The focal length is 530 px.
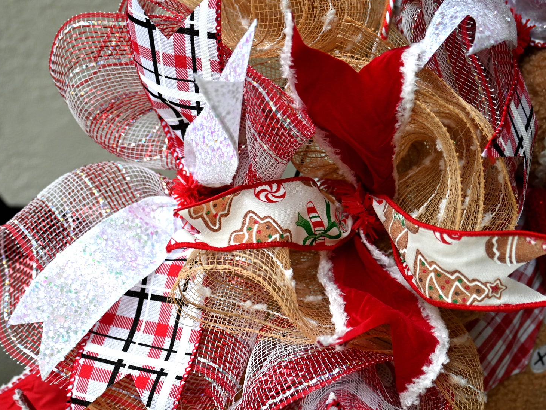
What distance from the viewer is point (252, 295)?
40 centimetres

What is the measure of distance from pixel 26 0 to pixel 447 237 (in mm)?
852

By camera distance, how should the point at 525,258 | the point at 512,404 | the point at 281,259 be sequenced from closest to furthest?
the point at 525,258
the point at 281,259
the point at 512,404

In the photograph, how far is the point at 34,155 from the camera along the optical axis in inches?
38.8

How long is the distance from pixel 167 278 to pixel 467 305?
0.23 metres

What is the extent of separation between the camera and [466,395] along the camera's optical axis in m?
0.39

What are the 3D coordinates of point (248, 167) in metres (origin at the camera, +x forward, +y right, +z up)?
(0.39, -0.02, 0.03)

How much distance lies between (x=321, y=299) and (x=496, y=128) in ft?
0.62

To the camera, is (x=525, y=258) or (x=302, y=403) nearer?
(x=525, y=258)

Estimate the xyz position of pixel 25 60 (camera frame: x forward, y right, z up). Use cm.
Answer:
(93, -43, 25)

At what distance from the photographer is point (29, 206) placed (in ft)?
1.56

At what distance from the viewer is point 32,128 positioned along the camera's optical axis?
3.18 feet

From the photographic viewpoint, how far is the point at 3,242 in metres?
0.48

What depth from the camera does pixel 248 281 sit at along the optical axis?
40 centimetres

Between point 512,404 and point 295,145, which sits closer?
point 295,145

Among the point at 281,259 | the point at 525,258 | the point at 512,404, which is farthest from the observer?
the point at 512,404

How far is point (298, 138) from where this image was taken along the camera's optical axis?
13.9 inches

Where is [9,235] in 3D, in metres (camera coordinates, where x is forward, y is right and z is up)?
(0.49, -0.24, -0.03)

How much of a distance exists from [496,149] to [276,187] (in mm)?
152

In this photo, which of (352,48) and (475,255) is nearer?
(475,255)

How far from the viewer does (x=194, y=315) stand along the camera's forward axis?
411 mm

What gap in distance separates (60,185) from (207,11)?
224mm

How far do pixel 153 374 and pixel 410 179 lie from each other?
0.26 meters
